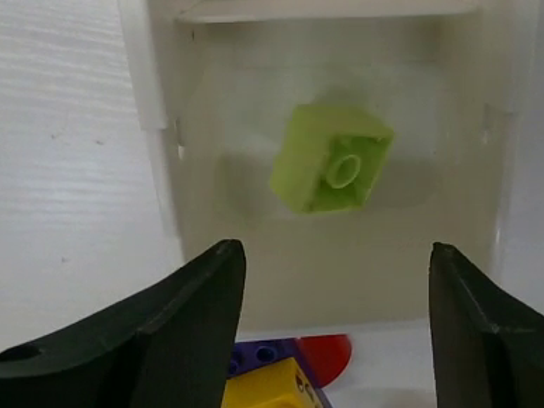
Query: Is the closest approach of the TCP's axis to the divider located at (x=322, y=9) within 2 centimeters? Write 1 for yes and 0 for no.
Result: 0
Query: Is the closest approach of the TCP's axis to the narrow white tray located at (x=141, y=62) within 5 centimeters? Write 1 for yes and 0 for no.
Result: 0
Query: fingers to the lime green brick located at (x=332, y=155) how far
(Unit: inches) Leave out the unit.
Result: 1.9
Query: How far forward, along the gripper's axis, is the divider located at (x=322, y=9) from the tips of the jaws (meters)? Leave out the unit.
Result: 0.066
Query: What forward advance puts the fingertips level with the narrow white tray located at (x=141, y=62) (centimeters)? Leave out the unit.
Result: 2.7
